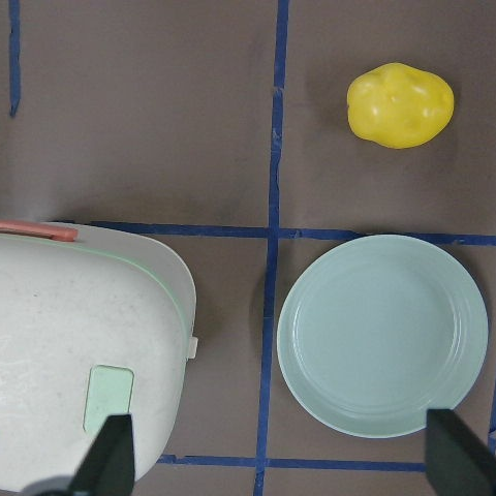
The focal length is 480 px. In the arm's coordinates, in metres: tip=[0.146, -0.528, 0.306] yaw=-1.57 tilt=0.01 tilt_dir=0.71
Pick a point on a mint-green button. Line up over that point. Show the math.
Mint-green button: at (111, 382)
Where the gripper would land: (256, 280)
Gap right in the image ≈ -0.093 m
Gap up in the image ≈ -0.033 m
Image right, in the arm's axes = (cos(yaw), sin(yaw)) = (cos(-1.57), sin(-1.57)) = (0.001, -1.000)
Image up, in the arm's axes = (-sin(yaw), cos(yaw)) = (1.000, 0.001)
Move = gap right × image right + gap up × image up = -0.093 × (0.001, -1.000) + (-0.033) × (1.000, 0.001) = (-0.033, 0.093) m
Goal = tip + move = (0.146, -0.528) + (-0.033, 0.093) = (0.113, -0.435) m
Length of the move = √((-0.033)² + 0.093²) = 0.099 m
Lined up before moving (within 0.02 m)? 0.099 ≥ 0.02, so no
